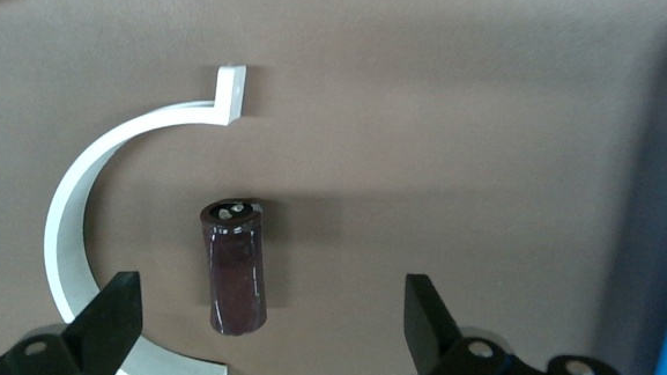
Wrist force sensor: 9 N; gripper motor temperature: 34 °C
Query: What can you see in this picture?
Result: A dark brown cylinder with two metal terminals on top and a white curved strip are on a plain brownish-grey surface, with my two black gripper fingers at the bottom edge.
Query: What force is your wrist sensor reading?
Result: My wrist force sensor reads 9 N.
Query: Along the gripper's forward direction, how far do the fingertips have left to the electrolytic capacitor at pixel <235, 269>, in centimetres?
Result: 4.7 cm.
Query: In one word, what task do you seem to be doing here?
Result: Grasping
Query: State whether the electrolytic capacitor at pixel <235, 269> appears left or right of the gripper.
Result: Left.
